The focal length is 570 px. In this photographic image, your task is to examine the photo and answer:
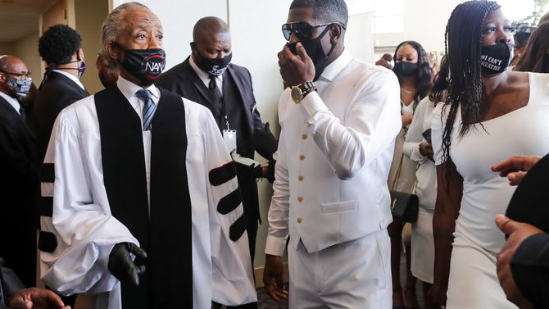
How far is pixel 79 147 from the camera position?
6.81 ft

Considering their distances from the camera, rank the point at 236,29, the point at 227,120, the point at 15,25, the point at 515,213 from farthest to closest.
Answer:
the point at 15,25 → the point at 236,29 → the point at 227,120 → the point at 515,213

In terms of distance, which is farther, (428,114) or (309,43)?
(428,114)

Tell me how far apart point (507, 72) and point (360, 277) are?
977mm

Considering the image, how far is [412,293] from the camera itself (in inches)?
156

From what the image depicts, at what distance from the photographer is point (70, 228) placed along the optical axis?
6.39 ft

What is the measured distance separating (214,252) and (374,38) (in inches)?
173

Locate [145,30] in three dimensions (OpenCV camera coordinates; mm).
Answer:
(-505, -484, 2237)

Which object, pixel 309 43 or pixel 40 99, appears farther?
pixel 40 99

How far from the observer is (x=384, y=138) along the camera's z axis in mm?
2051

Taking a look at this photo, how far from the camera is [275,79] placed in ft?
15.3

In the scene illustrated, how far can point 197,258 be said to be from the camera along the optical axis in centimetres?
220

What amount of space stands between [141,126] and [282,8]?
108 inches

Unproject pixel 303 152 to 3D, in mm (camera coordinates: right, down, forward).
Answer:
(110, -6, 2168)

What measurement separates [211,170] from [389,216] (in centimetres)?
71

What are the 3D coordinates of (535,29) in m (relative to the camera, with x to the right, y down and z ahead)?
(1.35, -0.65, 2.94)

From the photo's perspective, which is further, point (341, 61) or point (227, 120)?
point (227, 120)

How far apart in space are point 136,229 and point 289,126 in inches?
27.8

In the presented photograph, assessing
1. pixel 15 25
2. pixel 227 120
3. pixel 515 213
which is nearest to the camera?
pixel 515 213

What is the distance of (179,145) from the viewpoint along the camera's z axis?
7.13 ft

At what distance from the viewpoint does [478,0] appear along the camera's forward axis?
86.7 inches

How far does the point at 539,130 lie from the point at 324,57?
80 centimetres

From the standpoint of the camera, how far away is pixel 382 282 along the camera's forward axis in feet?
6.95
